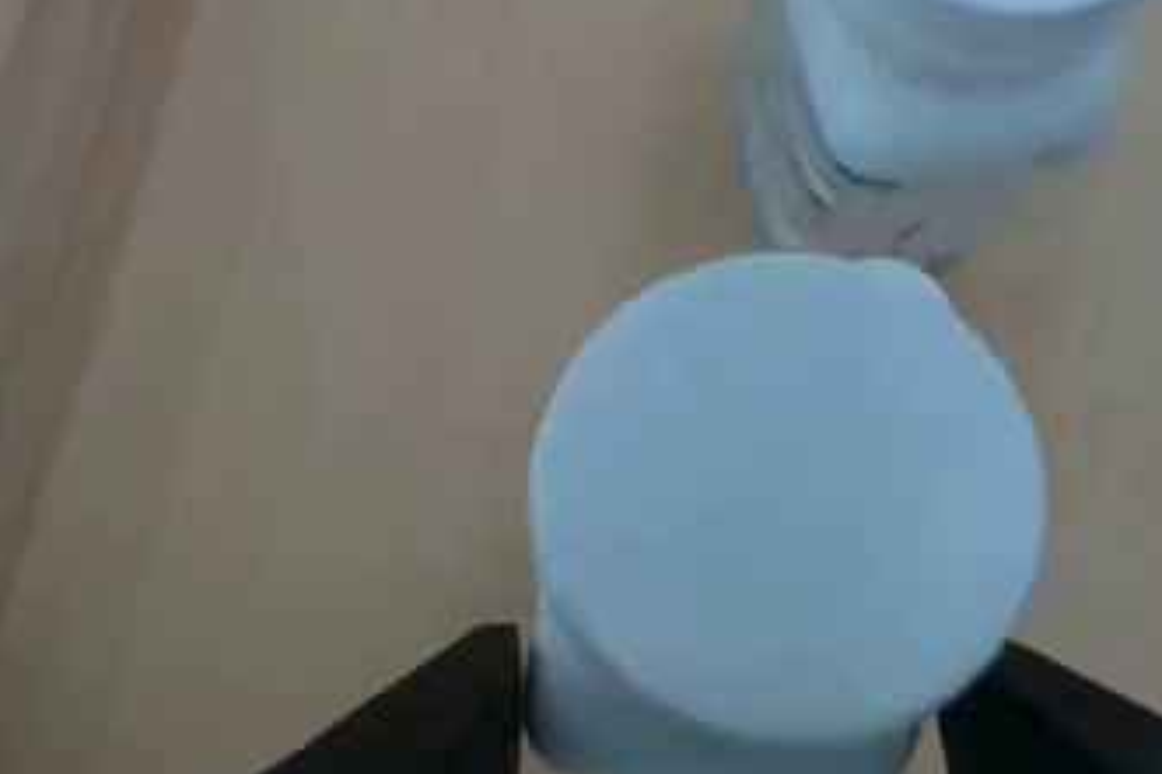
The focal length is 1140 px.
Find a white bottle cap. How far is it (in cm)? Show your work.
Position in the image: (785, 453)
Endpoints: (537, 553), (1037, 553)
Span in pixels = 1037 - 537 = 500 px
True span: about 3.6 cm
Depth = focal length * true span / span in pixels = 1140 * 3.6 / 500 = 8.2 cm
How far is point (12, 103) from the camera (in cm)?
18.7
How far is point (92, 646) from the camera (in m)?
0.18
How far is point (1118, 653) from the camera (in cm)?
18.8
